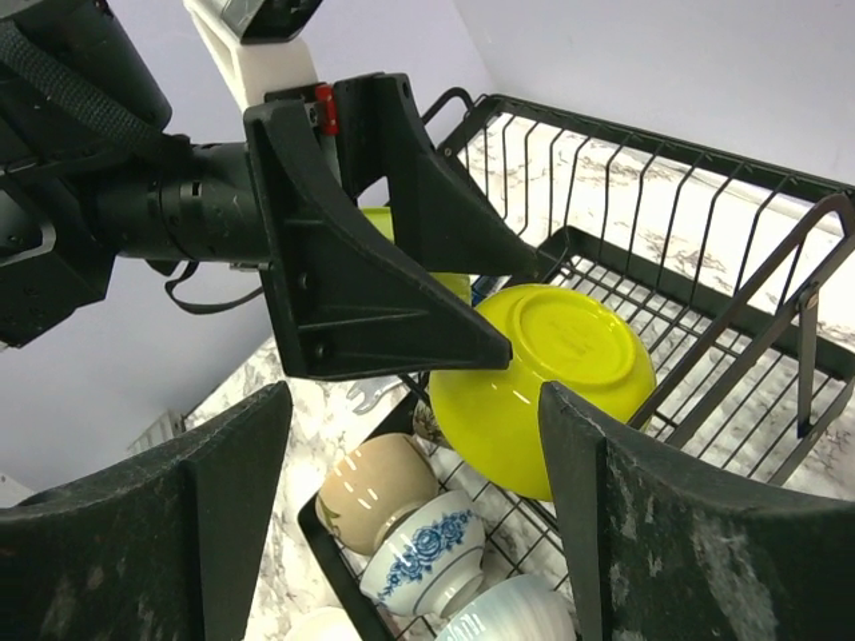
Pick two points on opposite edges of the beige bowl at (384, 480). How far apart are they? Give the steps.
True size ≈ 10.5 cm
Edge pixels: (329, 531), (420, 449)
Size in the image = √((420 - 329)² + (531 - 449)²) = 122 px
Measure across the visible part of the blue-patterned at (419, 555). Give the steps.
True size ≈ 9.1 cm
Edge pixels: (380, 591), (468, 510)
Size in the image = √((468 - 380)² + (591 - 510)²) = 120 px
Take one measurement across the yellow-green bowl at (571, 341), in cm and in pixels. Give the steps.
True size ≈ 9.8 cm
Edge pixels: (469, 462), (602, 305)
Size in the image = √((602 - 469)² + (462 - 305)²) = 206 px
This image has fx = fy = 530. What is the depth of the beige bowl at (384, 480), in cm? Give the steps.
Depth = focal length · true size / size in the image = 530 · 10.5 / 122 = 45.6 cm
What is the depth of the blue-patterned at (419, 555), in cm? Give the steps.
Depth = focal length · true size / size in the image = 530 · 9.1 / 120 = 40.2 cm
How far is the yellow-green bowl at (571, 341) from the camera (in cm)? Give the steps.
Depth = focal length · true size / size in the image = 530 · 9.8 / 206 = 25.2 cm
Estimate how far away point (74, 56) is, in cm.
18.5
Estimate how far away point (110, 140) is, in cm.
20.5
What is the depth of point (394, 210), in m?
0.277
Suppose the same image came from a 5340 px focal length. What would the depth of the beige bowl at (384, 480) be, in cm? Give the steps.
Depth = focal length · true size / size in the image = 5340 · 10.5 / 122 = 459.6 cm
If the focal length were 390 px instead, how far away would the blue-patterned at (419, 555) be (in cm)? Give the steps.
Depth = focal length · true size / size in the image = 390 · 9.1 / 120 = 29.6 cm
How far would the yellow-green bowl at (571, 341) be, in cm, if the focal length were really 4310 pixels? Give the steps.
Depth = focal length · true size / size in the image = 4310 · 9.8 / 206 = 205.0 cm
